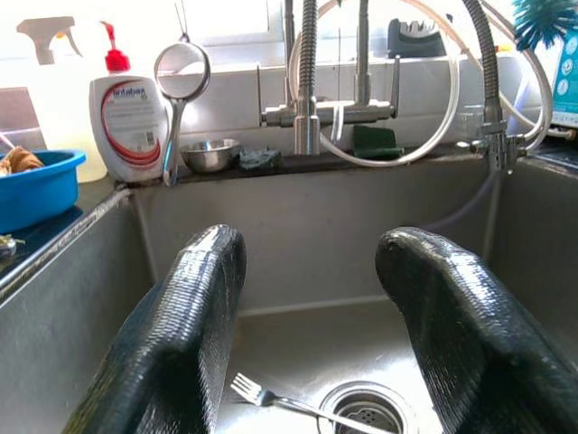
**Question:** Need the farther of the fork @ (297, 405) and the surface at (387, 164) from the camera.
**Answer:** The surface at (387, 164)

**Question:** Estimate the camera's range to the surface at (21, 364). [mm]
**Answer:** 246 mm

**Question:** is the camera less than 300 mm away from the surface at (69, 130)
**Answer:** No

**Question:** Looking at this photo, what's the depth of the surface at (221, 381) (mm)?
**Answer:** 76 mm

